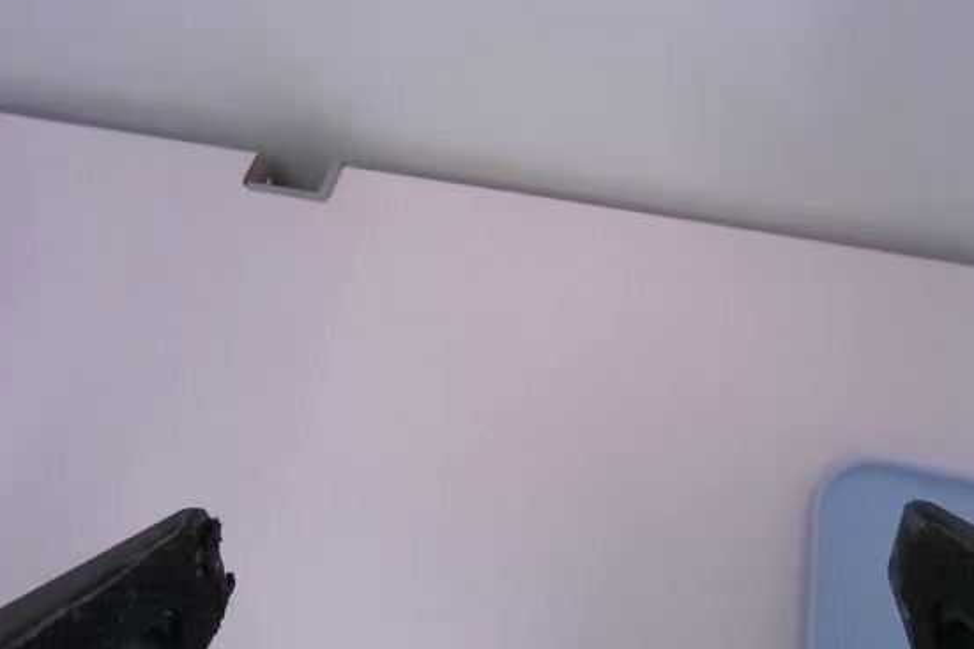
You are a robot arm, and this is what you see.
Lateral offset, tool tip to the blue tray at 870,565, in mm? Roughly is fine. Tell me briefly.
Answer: Roughly 160 mm right for the blue tray at 870,565.
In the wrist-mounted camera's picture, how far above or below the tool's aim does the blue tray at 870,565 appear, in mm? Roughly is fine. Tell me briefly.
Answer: Target offset 204 mm down.
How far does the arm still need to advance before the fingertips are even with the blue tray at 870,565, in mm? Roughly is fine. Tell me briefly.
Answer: Around 183 mm to go.
